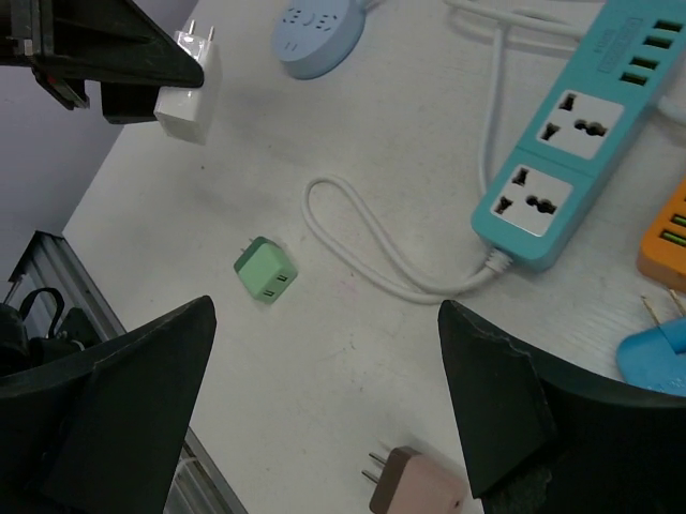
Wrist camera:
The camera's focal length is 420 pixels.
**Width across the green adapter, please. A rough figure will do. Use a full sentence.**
A grasp on the green adapter requires a jaw opening of about 5 centimetres.

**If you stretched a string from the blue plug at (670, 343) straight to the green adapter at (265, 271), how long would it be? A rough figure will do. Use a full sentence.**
Taking depth into account, the blue plug and the green adapter are 28 centimetres apart.

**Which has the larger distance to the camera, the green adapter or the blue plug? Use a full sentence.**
Between the green adapter and the blue plug, the more distant from the lens is the green adapter.

